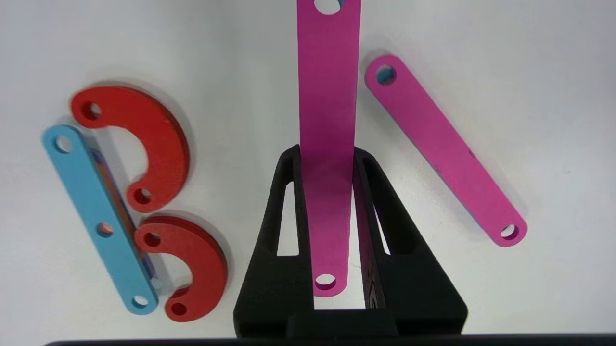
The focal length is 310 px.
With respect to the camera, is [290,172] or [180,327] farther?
[180,327]

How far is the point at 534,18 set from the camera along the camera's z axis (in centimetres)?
14.9

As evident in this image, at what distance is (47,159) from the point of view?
0.574ft

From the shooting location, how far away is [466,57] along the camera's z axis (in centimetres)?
15.5

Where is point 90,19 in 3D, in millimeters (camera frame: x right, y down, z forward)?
(-107, -76, 153)

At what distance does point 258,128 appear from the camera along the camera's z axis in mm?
168

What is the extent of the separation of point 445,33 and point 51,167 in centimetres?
22.6

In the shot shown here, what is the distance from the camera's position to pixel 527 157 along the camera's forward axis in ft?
0.556

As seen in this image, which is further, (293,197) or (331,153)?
(293,197)

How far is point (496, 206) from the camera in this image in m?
0.168

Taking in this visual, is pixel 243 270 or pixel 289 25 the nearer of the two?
pixel 289 25

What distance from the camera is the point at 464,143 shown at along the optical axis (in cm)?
15.8

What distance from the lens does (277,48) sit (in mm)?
156

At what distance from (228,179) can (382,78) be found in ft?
0.326

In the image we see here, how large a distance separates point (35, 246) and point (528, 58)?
301mm

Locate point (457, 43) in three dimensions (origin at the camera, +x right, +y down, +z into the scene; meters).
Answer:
(0.076, -0.064, 0.153)

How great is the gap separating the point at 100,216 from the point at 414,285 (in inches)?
6.71

